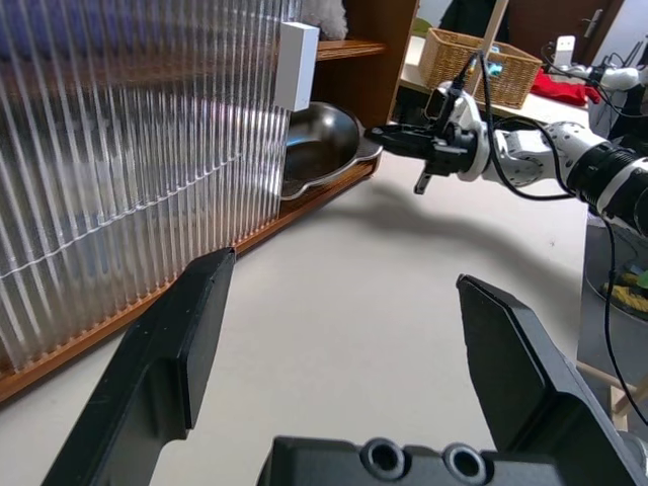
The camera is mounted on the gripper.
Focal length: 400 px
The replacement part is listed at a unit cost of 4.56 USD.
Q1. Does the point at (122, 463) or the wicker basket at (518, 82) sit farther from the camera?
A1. the wicker basket at (518, 82)

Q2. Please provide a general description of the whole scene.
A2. The view looks out between two black gripper fingers over a pale work surface. On the left stands a wooden cabinet with a ribbed, translucent door and a shiny metal bowl-like object on its lower shelf. On the right, a black and white robotic arm with dark cables reaches toward the cabinet, and a woven basket and a red cloth are visible behind it.

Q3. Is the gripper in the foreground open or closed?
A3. The gripper is open.

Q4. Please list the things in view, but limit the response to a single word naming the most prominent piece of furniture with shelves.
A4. Cabinet

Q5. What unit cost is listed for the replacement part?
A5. The listed unit cost of the replacement part is 4.56 USD.

